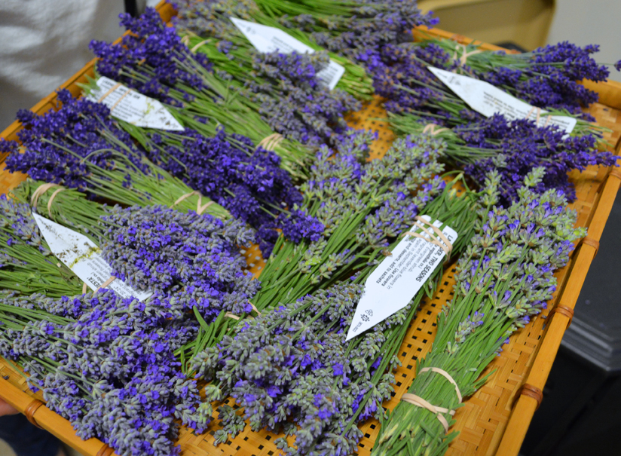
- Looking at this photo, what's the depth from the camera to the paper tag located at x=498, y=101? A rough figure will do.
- 50 cm.
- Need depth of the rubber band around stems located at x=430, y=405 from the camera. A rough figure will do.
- 34 cm.
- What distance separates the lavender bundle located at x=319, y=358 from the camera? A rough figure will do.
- 35 cm.
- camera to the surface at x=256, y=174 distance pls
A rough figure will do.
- 41 cm.
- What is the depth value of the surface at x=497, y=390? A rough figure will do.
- 36 cm.
